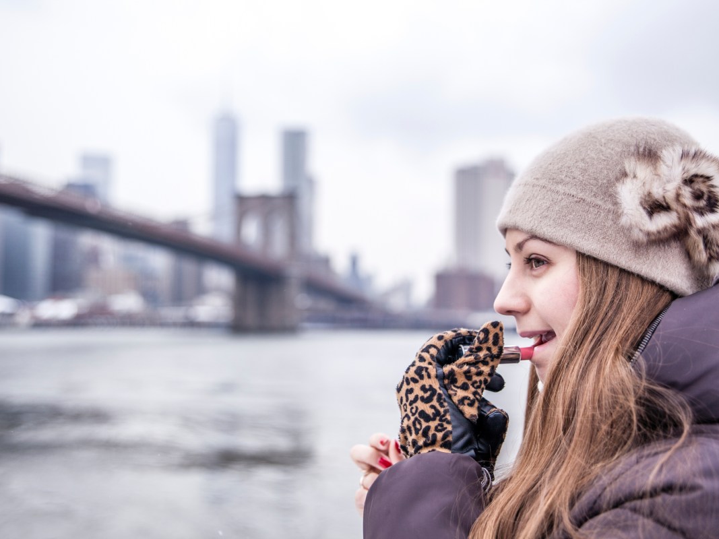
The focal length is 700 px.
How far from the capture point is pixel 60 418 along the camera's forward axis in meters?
6.58

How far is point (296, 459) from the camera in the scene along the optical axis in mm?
4711

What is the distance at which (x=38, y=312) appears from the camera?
44730mm

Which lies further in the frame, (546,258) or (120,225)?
(120,225)

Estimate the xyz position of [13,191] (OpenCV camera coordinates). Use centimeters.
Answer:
(-818, -186, 1659)

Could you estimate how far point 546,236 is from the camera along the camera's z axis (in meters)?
0.70

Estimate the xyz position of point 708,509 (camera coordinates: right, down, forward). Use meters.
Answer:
(0.26, 0.18, 0.51)

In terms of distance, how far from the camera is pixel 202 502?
3.67m

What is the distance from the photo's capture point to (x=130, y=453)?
16.3ft

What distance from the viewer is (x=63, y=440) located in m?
5.39

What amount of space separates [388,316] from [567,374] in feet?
117

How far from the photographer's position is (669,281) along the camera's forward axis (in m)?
0.63

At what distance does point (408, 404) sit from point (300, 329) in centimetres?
3496

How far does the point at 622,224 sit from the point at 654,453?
8.4 inches

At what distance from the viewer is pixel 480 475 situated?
2.23 feet

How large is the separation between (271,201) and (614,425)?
3287 centimetres

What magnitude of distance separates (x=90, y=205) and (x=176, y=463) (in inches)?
582

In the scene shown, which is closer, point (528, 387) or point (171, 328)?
point (528, 387)

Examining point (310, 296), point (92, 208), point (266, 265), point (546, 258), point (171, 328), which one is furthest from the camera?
point (171, 328)

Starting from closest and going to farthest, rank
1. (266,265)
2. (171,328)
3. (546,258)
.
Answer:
(546,258)
(266,265)
(171,328)

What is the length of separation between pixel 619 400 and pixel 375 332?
3839 centimetres

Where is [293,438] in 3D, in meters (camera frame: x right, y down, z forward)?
(-0.52, 1.34, 5.54)

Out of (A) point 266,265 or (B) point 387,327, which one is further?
(B) point 387,327
